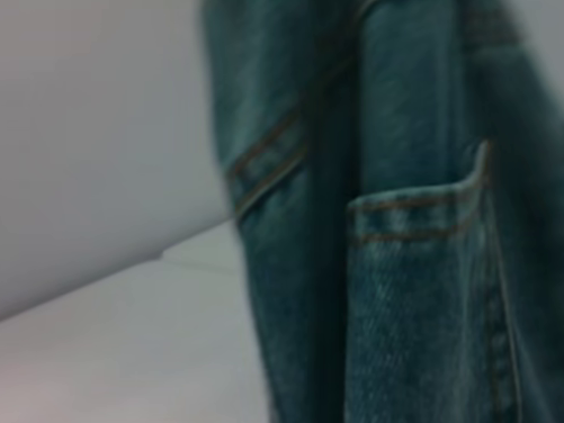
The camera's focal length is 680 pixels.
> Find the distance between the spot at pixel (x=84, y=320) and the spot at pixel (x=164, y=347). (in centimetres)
roughly 13.8 cm
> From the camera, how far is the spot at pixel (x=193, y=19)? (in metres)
Looks like 0.791 m.
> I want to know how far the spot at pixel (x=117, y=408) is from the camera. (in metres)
Its depth is about 0.451 m.
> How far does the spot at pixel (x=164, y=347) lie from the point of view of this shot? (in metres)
Its depth is about 0.535 m.
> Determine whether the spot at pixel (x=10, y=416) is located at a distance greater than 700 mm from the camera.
nope
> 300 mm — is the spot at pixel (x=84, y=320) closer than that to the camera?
nope
